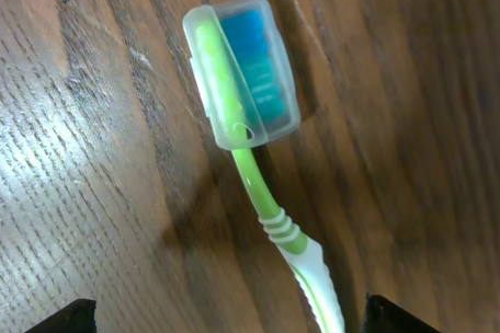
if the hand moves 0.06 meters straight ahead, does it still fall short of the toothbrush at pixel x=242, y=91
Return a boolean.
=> false
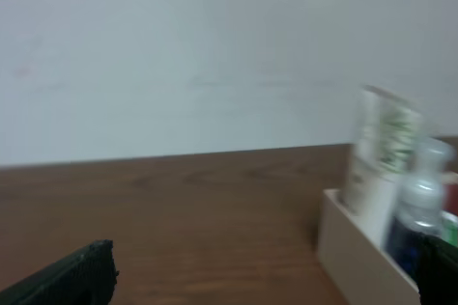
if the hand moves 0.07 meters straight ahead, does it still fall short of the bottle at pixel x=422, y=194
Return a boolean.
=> true
